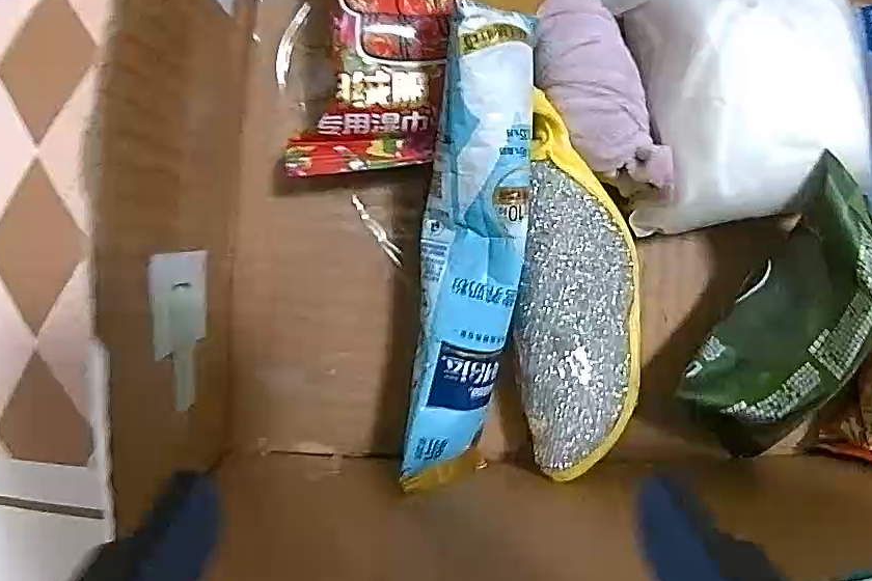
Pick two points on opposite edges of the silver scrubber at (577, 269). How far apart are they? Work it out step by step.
Physical size: about 11.3 cm
Endpoints: (577, 153), (577, 477)
Size in pixels = 477 - 153 = 324 px
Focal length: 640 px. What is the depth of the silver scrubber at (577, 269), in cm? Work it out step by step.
Depth = focal length * physical size / size in pixels = 640 * 11.3 / 324 = 22.3 cm
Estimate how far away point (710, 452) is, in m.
0.252
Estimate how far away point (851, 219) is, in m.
0.184
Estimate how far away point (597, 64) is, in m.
0.198
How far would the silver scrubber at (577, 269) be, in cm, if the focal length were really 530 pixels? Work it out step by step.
Depth = focal length * physical size / size in pixels = 530 * 11.3 / 324 = 18.5 cm
